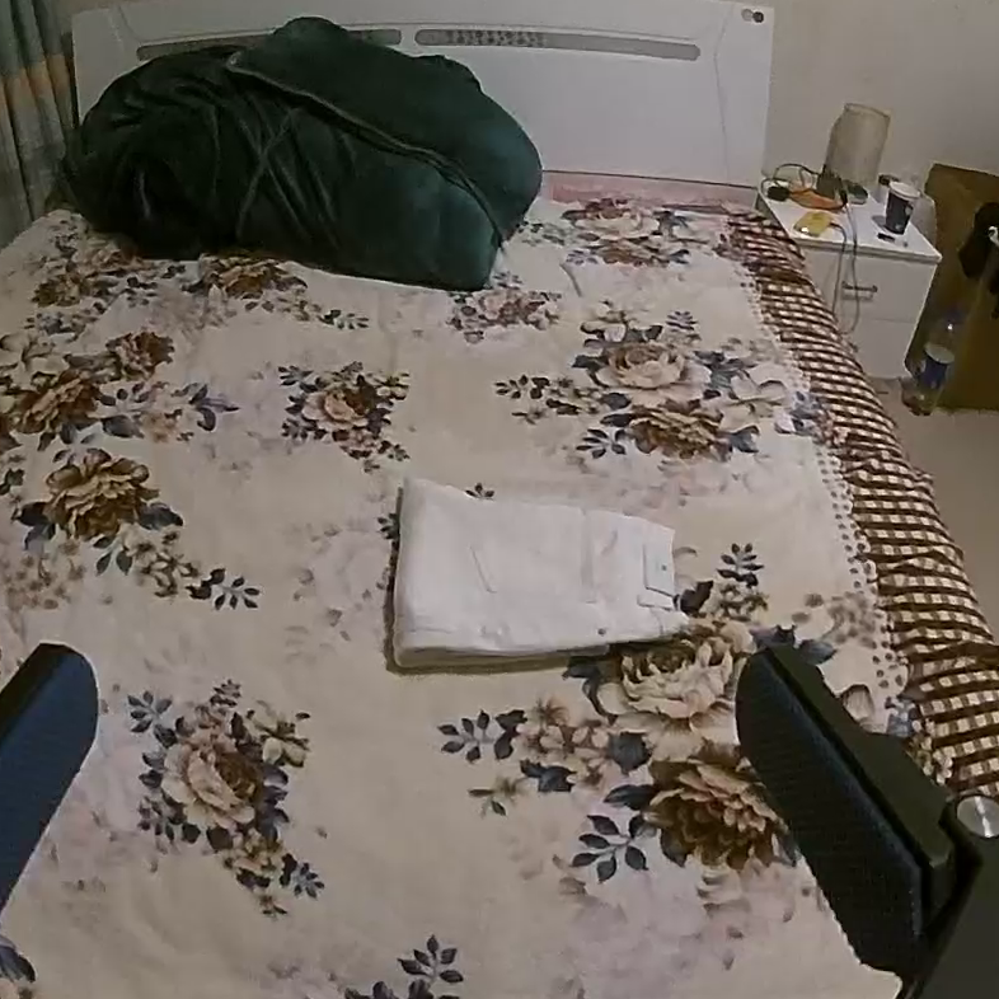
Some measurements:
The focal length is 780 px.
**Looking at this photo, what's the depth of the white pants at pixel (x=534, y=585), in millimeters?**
784 mm.

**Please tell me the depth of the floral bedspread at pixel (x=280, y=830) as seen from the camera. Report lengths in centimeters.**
58.4 cm or so.

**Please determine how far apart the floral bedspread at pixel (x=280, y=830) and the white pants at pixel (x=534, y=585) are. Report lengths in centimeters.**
Close to 35.6 cm.

